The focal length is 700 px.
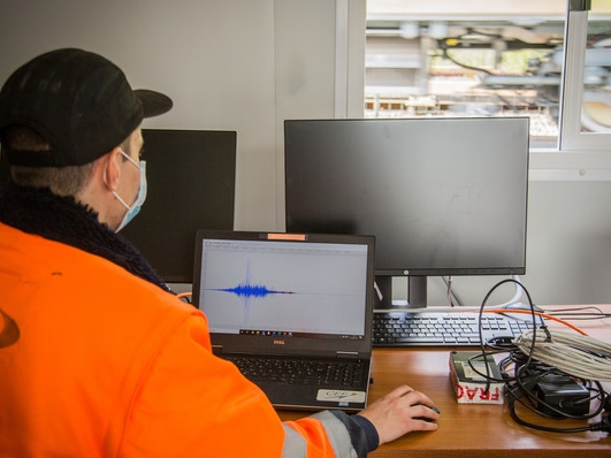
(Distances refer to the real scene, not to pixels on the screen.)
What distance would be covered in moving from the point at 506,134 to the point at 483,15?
0.84 m

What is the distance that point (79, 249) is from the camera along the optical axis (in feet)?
3.16

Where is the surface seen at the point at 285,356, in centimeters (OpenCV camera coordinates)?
(-4, 28, 153)

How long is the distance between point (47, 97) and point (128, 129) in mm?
128

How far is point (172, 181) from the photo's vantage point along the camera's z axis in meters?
1.83

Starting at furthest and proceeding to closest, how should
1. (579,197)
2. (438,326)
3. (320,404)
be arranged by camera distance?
1. (579,197)
2. (438,326)
3. (320,404)

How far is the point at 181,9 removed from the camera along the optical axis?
6.61ft

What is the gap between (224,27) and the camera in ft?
6.63

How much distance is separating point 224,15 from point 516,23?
1027 mm

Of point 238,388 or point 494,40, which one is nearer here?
point 238,388

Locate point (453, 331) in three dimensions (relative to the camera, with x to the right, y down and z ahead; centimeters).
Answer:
(36, 25, 170)

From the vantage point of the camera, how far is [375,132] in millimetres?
1732

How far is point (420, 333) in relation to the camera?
1.70 m

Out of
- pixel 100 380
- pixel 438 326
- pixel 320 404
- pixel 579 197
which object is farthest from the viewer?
pixel 579 197

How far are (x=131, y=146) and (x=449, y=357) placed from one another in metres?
0.86

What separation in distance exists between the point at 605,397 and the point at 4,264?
1.11 m

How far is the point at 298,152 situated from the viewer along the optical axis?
5.73ft

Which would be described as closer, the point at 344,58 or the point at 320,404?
the point at 320,404

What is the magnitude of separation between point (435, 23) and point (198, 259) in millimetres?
1317

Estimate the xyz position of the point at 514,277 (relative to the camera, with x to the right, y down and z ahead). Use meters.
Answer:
(0.64, 0.15, 2.14)

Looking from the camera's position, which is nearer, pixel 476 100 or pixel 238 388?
pixel 238 388

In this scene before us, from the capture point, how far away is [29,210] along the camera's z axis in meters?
0.97

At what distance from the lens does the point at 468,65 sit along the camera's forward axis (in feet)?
8.20
